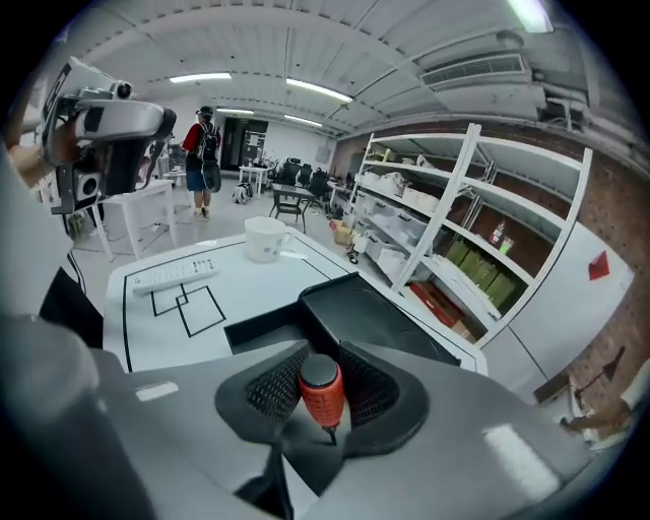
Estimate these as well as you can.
Prompt: the depth at point (453, 253) (meters)?
Response: approximately 1.32m

Prompt: does point (425, 272) sit further than 3m away from the lens
Answer yes or no.
Response: no

Prompt: Do you think point (247, 143) or point (368, 264) is closer to the camera?
Response: point (368, 264)

Prompt: Please determine whether point (281, 324) is closer to the camera than point (389, 211). Answer yes or no.
Response: yes

Prompt: Q: distance between point (281, 324) and point (265, 266) (meters)?
Response: approximately 0.18m

Prompt: I'd like the distance from the camera to point (265, 266). (in meters)
Response: approximately 0.38m

